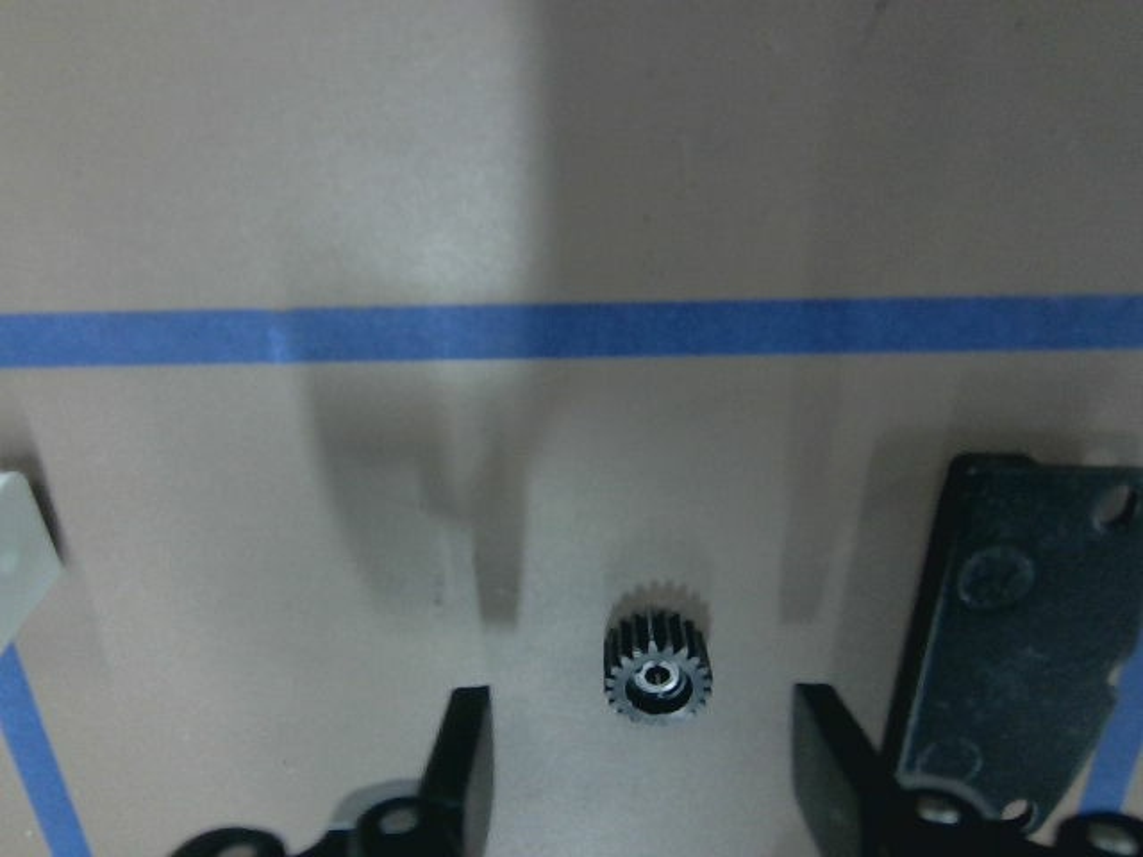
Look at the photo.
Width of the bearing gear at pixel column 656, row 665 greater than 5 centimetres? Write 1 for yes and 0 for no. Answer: 0
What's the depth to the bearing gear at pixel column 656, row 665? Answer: About 17 centimetres.
